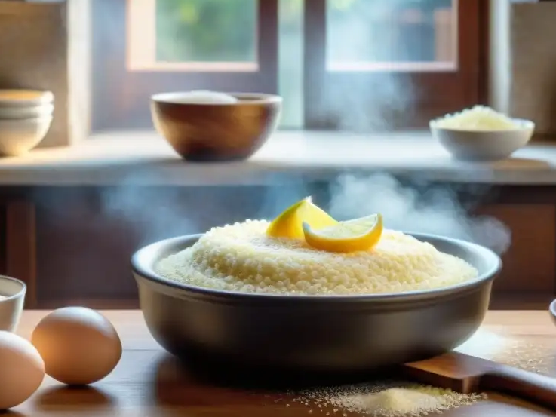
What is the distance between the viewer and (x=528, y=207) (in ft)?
8.83

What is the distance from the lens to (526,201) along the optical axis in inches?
106

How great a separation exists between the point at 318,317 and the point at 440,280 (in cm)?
18

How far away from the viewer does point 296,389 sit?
1229mm

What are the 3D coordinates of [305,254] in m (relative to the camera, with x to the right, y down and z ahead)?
(0.03, 0.05, 1.26)

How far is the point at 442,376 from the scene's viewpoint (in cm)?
121

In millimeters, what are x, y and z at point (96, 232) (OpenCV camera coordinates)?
(-440, 59, 2729)

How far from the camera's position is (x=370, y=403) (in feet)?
3.81

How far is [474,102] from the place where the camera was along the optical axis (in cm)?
345

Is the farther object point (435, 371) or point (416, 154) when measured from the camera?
point (416, 154)

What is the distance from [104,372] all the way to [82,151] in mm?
1797

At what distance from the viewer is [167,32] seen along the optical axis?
351cm

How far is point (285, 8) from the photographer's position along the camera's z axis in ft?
11.5

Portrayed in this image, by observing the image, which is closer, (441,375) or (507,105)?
(441,375)

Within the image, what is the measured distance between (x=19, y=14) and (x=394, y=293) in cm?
221

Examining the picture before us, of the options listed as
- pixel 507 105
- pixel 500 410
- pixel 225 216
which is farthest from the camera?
pixel 507 105

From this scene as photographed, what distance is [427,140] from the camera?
10.5 feet

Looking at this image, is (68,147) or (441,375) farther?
(68,147)

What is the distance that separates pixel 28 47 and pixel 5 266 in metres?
0.71

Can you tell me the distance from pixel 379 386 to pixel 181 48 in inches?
95.9

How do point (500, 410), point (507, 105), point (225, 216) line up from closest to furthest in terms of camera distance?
point (500, 410)
point (225, 216)
point (507, 105)

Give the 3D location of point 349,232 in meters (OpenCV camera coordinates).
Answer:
(0.08, 0.03, 1.29)

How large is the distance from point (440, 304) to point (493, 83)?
2.32m
